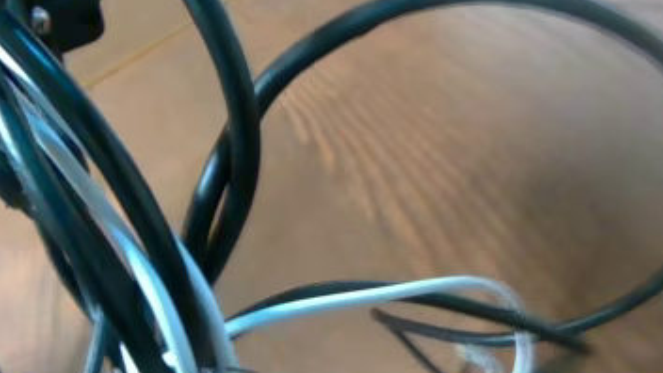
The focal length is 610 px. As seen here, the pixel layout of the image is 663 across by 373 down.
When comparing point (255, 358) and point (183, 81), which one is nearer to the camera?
point (255, 358)

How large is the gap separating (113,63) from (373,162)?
557 mm

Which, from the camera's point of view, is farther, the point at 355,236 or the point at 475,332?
the point at 355,236

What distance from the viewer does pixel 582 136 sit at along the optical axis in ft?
1.301

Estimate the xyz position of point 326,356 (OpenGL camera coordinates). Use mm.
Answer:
(-3, -99, -351)

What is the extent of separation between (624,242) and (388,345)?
139 mm

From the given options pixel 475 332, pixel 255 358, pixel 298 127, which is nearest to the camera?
pixel 475 332

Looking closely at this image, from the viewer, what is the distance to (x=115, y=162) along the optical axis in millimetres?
116

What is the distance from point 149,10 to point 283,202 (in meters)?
0.510

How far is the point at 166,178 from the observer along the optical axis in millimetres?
590

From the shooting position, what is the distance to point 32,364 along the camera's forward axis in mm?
464

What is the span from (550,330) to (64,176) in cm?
25.1

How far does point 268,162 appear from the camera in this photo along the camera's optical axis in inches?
21.06

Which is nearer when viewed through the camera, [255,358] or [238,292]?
[255,358]

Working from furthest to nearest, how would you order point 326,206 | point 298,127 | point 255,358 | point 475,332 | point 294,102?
point 294,102, point 298,127, point 326,206, point 255,358, point 475,332

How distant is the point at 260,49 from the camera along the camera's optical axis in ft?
2.360

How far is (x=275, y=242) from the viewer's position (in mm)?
448

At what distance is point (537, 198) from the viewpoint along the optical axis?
373 mm

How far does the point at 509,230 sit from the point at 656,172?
89 mm

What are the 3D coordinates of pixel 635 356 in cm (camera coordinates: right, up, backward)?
(14.1, -7.9, -27.5)

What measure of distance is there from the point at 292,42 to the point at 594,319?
49.3 cm

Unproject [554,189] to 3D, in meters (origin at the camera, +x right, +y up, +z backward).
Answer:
(0.137, -0.002, -0.373)

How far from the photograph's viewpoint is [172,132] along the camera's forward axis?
656 mm
